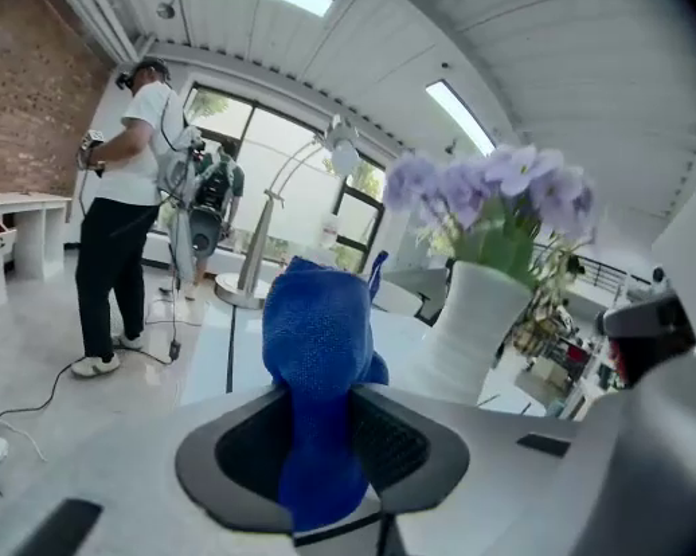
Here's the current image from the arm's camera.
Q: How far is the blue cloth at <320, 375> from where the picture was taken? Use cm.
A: ~9.8 cm
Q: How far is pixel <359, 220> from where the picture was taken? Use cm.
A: ~350.5 cm
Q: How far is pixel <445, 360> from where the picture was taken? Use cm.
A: ~14.3 cm
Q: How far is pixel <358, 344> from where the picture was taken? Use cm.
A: ~10.6 cm
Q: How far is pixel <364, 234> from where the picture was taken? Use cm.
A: ~363.0 cm
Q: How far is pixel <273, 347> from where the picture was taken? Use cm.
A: ~10.1 cm
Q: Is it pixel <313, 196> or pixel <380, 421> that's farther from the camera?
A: pixel <313, 196>
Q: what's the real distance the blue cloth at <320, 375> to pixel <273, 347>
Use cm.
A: ~2.9 cm
